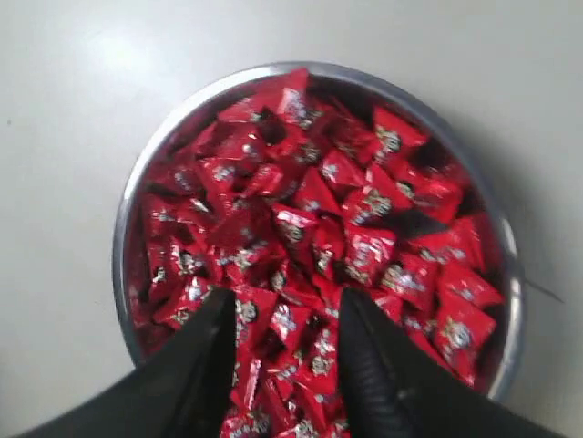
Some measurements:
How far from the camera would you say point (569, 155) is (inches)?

9.1 inches

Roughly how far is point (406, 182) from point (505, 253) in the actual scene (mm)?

59 millimetres

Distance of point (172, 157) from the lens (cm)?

27.8 centimetres

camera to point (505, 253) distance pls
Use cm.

21.1 centimetres

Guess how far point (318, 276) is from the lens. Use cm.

26.8 centimetres

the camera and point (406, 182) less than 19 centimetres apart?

no

